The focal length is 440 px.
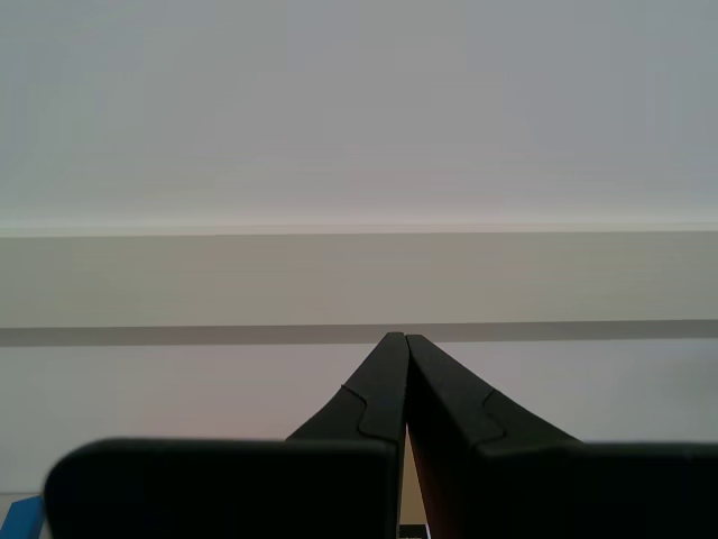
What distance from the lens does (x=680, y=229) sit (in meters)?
0.412

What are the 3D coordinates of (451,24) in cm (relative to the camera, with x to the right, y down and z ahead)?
(7.5, -20.0, 35.8)

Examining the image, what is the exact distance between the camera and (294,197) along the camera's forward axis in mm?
418

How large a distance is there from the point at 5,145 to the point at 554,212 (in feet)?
1.712

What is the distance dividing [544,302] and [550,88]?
0.199m

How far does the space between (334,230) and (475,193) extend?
0.446ft

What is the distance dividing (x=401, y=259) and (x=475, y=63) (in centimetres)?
18.3

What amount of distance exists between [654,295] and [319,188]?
0.343 meters

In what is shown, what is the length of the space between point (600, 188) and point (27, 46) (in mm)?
524

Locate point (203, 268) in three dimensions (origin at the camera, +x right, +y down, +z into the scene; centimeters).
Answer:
(-15.5, -0.1, 44.1)

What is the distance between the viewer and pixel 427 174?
1.336 feet

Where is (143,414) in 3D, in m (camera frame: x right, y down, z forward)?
(-0.243, 0.164, 0.496)

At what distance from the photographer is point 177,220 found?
43.2 centimetres

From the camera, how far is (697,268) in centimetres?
42.0

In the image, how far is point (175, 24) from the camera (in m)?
0.365

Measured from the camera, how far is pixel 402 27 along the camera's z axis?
0.360 metres

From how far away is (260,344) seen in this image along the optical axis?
0.466m

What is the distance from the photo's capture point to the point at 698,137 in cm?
38.9
